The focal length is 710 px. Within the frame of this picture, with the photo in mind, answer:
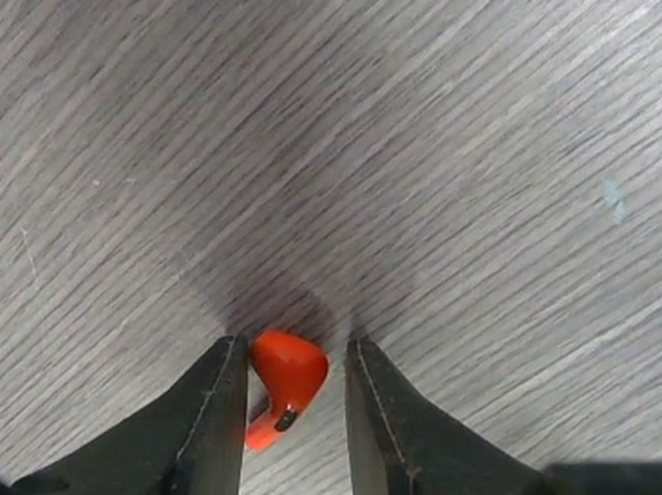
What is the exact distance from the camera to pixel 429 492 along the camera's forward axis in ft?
0.23

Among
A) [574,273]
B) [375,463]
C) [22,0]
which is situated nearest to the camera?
[375,463]

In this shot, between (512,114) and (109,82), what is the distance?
0.234ft

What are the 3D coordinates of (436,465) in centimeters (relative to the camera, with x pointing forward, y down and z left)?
(8.1, 2.5, -1.2)

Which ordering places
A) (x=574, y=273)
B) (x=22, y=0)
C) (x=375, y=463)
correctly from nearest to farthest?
(x=375, y=463) → (x=22, y=0) → (x=574, y=273)

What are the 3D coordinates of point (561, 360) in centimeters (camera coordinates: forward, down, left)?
(14.9, 2.4, -4.8)

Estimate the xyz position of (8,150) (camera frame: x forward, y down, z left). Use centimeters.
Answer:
(13.1, -1.8, 6.1)

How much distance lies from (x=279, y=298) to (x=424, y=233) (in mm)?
32

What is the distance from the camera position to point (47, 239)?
0.14 meters

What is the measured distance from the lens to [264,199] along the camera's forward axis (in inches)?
5.30

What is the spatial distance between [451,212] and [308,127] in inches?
1.23

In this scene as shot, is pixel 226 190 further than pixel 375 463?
Yes

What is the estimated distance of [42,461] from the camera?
167 mm

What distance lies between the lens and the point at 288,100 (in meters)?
0.13

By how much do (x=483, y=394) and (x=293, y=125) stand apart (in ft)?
0.23

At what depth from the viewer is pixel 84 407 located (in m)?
0.16

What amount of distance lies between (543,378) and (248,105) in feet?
0.28

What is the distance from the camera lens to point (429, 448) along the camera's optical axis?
0.09 meters

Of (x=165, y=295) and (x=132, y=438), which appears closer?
(x=132, y=438)

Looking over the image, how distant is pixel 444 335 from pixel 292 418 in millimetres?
35

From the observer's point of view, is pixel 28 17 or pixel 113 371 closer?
pixel 28 17

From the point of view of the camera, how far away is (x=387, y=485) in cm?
7.5

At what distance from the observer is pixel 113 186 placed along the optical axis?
0.440 feet
